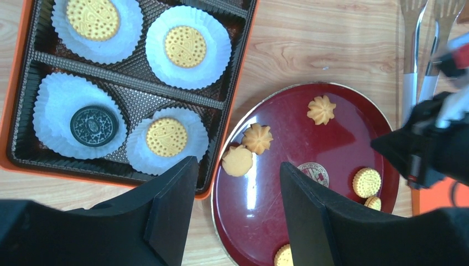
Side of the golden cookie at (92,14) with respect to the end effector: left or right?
From what I can see, left.

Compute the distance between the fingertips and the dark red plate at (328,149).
I estimate 0.250 meters.

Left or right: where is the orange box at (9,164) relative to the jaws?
It's left for the orange box at (9,164).

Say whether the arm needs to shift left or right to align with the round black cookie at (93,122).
Easy: left.

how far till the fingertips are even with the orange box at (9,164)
0.033 meters ahead.

